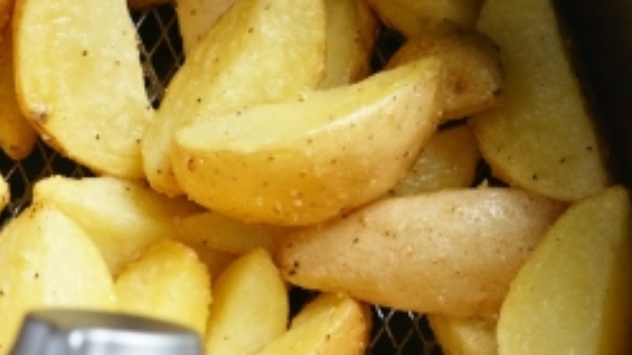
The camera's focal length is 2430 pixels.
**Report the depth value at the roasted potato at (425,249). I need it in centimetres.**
The roasted potato at (425,249) sits about 50.3 cm away.

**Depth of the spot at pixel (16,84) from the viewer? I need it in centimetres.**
Roughly 52.1 cm from the viewpoint.

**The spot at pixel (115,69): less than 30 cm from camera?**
Nope

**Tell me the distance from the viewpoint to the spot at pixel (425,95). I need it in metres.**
About 0.496 m.

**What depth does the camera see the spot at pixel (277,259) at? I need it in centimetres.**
Roughly 51.4 cm from the viewpoint.

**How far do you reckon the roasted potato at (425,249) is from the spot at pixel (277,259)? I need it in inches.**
I get 1.3 in.

